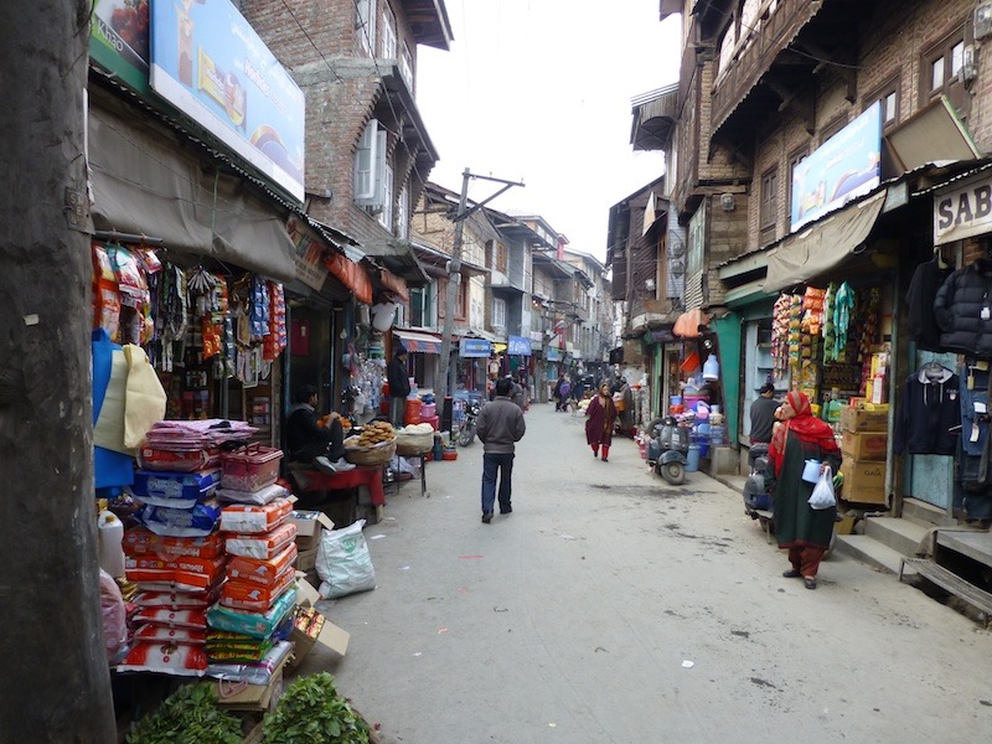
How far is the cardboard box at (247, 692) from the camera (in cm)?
355.9
